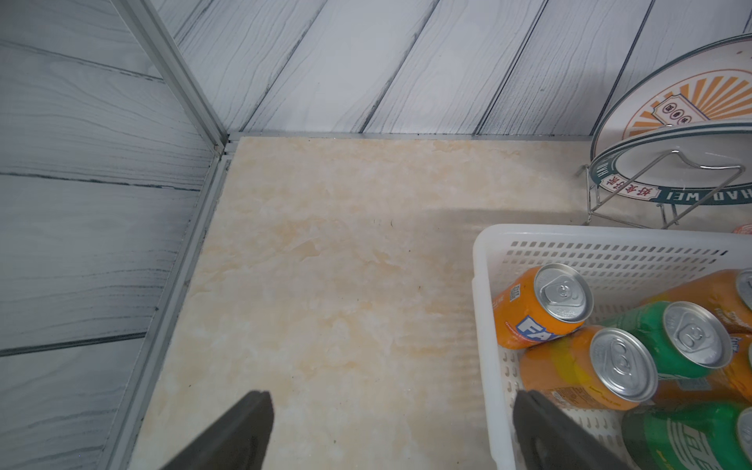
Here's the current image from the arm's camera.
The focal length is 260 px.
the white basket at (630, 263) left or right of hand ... right
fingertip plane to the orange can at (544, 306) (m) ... 0.122
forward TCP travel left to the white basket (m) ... 0.206
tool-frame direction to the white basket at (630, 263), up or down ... down
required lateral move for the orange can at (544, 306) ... right
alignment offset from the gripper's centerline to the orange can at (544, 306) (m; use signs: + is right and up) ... 0.143, -0.062
